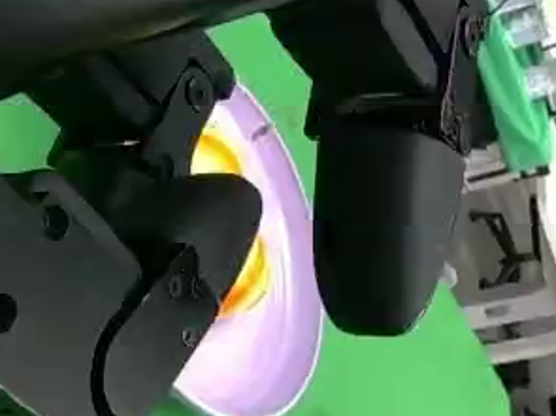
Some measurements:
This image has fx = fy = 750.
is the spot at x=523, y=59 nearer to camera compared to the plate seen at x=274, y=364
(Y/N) N
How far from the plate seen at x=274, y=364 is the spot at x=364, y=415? About 5.4 inches apart.
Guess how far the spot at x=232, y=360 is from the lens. I'd estimate 15.4 inches.
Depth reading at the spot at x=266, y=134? 18.1 inches or so.
